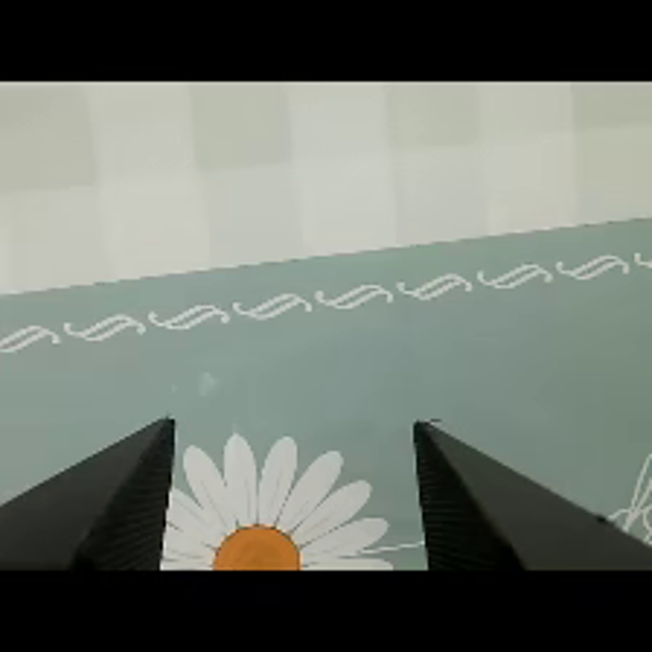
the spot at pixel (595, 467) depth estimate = 31.5 cm.
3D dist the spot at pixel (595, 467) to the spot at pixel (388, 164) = 16.4 cm.
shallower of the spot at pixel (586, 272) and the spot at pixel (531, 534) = The spot at pixel (531, 534).
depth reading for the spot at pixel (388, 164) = 28.5 cm.
